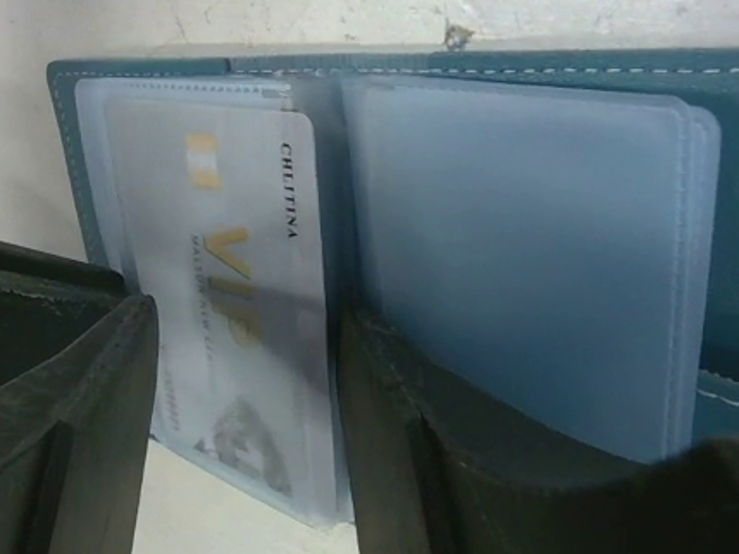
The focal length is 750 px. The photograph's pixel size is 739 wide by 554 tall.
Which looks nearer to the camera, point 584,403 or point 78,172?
point 584,403

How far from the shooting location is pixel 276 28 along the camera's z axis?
141mm

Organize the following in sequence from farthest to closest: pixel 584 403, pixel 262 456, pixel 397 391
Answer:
pixel 262 456 > pixel 584 403 > pixel 397 391

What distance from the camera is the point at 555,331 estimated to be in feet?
0.40

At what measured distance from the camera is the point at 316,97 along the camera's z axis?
0.13m

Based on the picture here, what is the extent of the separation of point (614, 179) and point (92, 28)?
123 mm

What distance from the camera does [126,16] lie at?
160mm

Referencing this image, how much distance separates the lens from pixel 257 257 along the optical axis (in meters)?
0.14

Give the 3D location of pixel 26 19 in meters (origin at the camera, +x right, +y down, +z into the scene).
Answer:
(-0.087, -0.066, 0.177)

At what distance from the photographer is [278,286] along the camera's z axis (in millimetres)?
145

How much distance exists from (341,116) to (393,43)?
16 mm

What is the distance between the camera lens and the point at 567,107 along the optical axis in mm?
107

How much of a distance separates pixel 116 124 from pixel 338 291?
0.06 meters

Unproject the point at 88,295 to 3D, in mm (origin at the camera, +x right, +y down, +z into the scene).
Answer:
(-62, 4, 160)

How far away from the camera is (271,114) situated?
130mm

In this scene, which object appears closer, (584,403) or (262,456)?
(584,403)

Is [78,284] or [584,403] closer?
[584,403]

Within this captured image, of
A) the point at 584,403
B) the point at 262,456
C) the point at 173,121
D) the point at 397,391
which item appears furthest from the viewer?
the point at 262,456

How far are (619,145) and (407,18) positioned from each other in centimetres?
4.4

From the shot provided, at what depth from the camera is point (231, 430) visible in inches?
6.64

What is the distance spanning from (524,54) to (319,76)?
3.8 centimetres

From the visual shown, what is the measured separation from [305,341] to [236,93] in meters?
0.05

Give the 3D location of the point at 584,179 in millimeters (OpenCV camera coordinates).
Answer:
(30, -14, 110)
